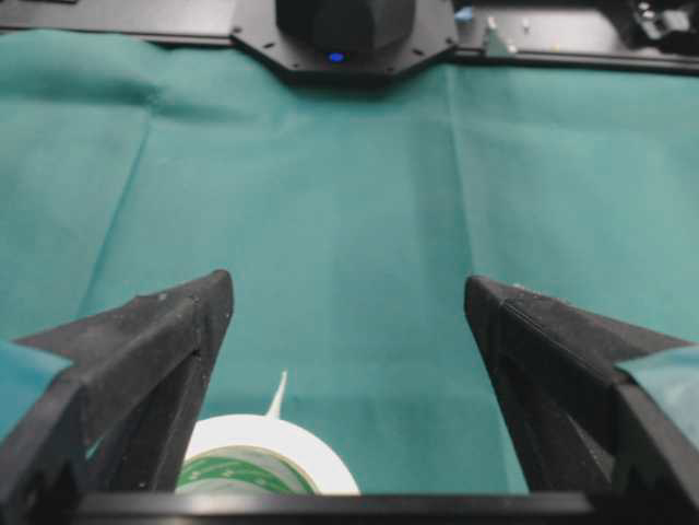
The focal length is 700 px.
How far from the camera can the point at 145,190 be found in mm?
496

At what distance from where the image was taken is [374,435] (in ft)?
1.190

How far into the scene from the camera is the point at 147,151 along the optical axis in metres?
0.526

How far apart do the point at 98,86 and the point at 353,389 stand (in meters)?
0.347

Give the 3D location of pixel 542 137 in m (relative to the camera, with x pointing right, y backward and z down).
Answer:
(0.163, -0.555, -0.096)

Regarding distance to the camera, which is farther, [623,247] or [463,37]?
[463,37]

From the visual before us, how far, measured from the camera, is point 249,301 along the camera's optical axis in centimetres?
42.8

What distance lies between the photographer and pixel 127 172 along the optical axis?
0.509 metres

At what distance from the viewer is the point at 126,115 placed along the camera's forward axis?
55.4 centimetres

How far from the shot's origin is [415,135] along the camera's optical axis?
0.544 m

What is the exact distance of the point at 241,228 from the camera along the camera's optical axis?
18.63 inches

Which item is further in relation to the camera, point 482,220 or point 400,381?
point 482,220

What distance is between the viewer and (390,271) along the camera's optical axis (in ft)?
1.475

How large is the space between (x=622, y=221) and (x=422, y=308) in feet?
0.570

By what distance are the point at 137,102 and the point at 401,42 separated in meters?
0.226

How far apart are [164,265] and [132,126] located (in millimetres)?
154

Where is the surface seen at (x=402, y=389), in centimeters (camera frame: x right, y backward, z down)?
(3.6, -38.5, 7.3)

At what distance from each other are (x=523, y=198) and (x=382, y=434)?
22.5cm

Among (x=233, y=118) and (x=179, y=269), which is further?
(x=233, y=118)

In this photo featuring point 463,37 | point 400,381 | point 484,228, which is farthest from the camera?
point 463,37

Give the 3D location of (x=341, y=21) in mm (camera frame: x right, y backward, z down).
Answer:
(3, -567, -193)

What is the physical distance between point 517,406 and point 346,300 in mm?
294

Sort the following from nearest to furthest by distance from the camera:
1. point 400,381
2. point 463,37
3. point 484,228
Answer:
point 400,381 < point 484,228 < point 463,37
